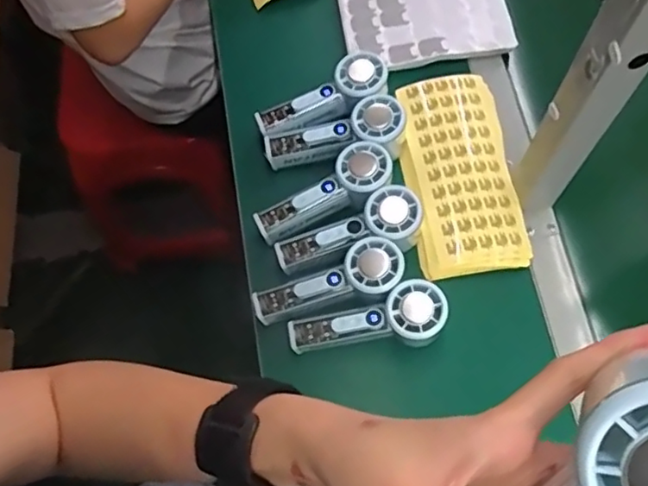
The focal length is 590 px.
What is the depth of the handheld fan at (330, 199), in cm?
62.9
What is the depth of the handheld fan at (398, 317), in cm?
57.6
